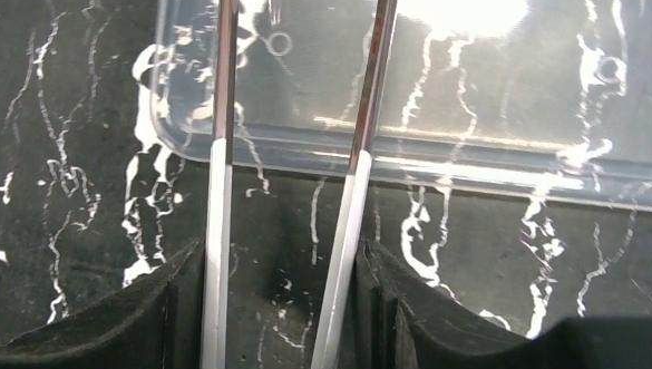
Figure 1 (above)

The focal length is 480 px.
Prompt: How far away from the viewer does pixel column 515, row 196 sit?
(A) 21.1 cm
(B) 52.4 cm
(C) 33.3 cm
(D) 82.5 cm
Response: (A) 21.1 cm

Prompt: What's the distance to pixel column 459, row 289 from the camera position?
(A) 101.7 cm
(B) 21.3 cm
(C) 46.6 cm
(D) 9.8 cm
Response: (B) 21.3 cm

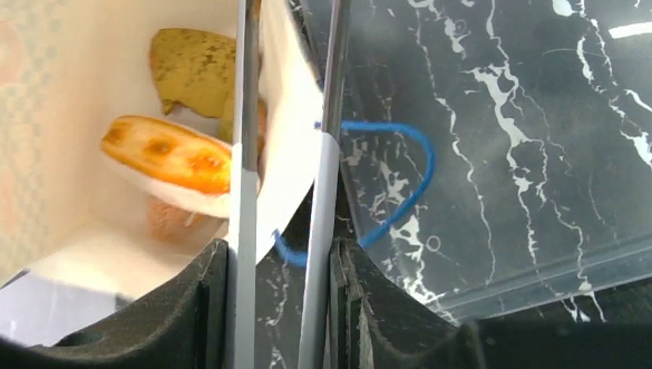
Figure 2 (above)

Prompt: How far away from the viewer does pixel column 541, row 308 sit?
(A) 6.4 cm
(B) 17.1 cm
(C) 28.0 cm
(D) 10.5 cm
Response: (C) 28.0 cm

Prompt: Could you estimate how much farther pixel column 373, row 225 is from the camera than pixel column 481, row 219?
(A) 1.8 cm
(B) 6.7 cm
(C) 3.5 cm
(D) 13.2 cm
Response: (B) 6.7 cm

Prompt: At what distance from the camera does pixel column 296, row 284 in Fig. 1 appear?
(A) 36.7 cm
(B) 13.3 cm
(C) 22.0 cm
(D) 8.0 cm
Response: (C) 22.0 cm

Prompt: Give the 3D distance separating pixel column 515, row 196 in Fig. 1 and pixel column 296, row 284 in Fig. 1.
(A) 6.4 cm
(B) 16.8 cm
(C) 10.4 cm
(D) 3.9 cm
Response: (C) 10.4 cm

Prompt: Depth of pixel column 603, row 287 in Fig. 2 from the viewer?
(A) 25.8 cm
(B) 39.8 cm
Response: (A) 25.8 cm

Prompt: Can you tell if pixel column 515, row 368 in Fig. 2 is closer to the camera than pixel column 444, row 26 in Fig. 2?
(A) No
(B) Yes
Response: (B) Yes

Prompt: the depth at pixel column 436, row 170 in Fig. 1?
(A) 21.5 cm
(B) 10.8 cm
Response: (A) 21.5 cm

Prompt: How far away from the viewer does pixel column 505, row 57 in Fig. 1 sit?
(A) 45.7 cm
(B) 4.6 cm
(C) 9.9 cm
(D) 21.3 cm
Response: (D) 21.3 cm

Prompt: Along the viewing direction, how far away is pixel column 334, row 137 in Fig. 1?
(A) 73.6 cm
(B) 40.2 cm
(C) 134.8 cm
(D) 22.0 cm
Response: (D) 22.0 cm

